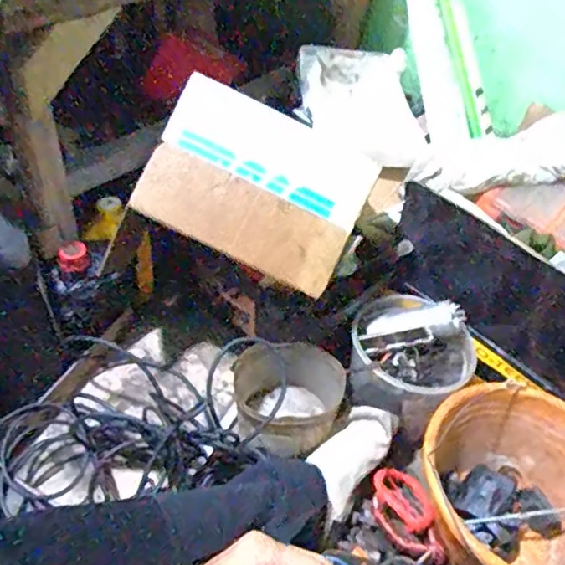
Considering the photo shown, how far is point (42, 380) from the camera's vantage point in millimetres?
832

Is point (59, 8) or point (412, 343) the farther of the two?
point (412, 343)

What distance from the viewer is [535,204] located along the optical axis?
89.5 centimetres

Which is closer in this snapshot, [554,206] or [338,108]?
[554,206]

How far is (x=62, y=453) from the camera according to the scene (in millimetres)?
828

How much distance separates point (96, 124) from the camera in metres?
0.82

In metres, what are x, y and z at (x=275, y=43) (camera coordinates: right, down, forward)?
(-0.012, -0.422, 0.956)

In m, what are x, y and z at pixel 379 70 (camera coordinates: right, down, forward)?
(0.179, -0.393, 1.010)

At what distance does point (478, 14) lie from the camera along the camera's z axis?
964 mm

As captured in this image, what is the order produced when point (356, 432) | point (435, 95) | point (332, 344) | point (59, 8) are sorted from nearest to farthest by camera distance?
point (59, 8), point (356, 432), point (332, 344), point (435, 95)

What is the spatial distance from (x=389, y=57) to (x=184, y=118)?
0.48 meters

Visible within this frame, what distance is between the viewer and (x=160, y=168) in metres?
0.69

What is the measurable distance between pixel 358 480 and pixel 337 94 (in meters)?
0.66

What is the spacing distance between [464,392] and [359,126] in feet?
1.69

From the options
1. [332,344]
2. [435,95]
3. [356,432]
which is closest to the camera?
[356,432]

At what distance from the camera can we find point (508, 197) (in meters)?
0.91

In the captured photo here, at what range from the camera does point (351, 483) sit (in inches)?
29.73

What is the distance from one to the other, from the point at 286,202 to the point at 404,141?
1.343ft

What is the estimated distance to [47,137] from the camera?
77.4 centimetres

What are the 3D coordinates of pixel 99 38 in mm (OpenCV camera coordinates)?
(-236, -314, 698)

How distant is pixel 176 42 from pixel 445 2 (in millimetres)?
432

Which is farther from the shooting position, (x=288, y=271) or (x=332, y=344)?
(x=332, y=344)

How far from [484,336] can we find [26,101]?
696 millimetres
